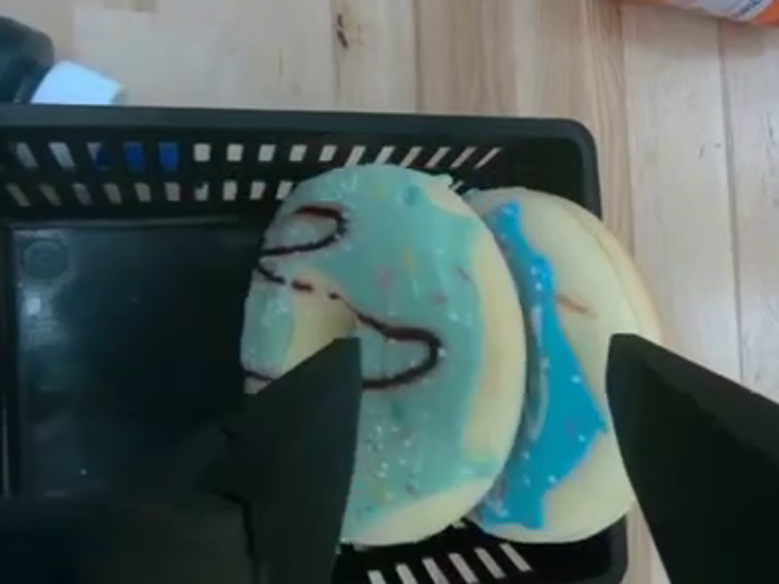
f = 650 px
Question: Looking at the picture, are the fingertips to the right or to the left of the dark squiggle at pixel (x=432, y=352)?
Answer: Right.

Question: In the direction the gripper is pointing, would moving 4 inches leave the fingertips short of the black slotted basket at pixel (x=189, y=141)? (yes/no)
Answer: No.

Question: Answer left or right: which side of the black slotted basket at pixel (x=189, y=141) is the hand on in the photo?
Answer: Right.

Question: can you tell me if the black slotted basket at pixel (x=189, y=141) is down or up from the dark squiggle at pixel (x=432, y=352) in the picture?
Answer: Up.

